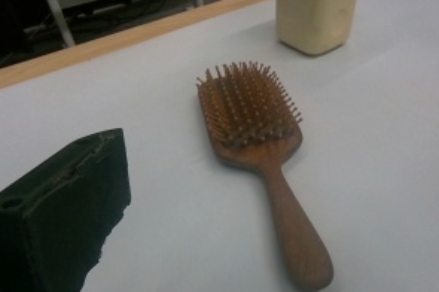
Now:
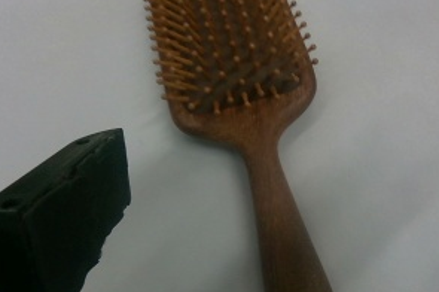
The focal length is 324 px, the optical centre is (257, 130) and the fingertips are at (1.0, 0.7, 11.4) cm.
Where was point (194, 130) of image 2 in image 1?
[227, 157]
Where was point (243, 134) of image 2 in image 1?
[259, 159]
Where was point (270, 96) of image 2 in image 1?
[275, 138]
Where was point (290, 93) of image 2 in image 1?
[287, 139]
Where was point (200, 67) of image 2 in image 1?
[231, 122]
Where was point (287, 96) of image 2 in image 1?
[286, 140]
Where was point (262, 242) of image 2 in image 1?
[276, 231]
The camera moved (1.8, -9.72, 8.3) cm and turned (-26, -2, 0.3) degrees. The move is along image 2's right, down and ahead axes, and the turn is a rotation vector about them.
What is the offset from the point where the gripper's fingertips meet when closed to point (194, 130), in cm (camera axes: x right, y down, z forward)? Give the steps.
Same point in image 1: (227, 157)
Lens distortion: small
Corrected for the turn = (227, 157) rotated by (26, 2, -0.3) degrees = (237, 4)
Shift in y = 4 - 130 = -126 px
Pixels from centre = 4 - 130 = -126 px
Depth = (focal length * move down - pixels from centre * move ahead) / shift = (324 * (-9.72) - (-126) * 8.3) / (-126) = (-3149.28 - (-1045.8)) / (-126) = -2103.48 / (-126) = 16.7 cm
Right of the camera = (x - centre x) * depth / focal length = (194 - 257) * 16.7 / 324 = -3.2 cm
Down from the camera = (y - centre y) * depth / focal length = (130 - 130) * 16.7 / 324 = 0.0 cm
Offset = (right, down, depth) - fingertips = (-3.2, 0.0, 16.7) - (1.0, 0.7, 11.4) = (-4.2, -0.7, 5.3) cm
Would the fingertips close on that exact spot? no
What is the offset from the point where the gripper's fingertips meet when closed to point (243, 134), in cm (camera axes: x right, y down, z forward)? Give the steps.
Same point in image 1: (259, 159)
Lens distortion: small
Corrected for the turn = (259, 159) rotated by (26, 2, -0.3) degrees = (271, 6)
Shift in y = 6 - 134 = -128 px
Pixels from centre = 6 - 130 = -124 px
Depth = (focal length * move down - pixels from centre * move ahead) / shift = (324 * (-9.72) - (-124) * 8.3) / (-128) = (-3149.28 - (-1029.2)) / (-128) = -2120.08 / (-128) = 16.6 cm
Right of the camera = (x - centre x) * depth / focal length = (243 - 257) * 16.6 / 324 = -0.7 cm
Down from the camera = (y - centre y) * depth / focal length = (134 - 130) * 16.6 / 324 = 0.2 cm
Offset = (right, down, depth) - fingertips = (-0.7, 0.2, 16.6) - (1.0, 0.7, 11.4) = (-1.7, -0.5, 5.2) cm
Would the fingertips close on that exact spot? no
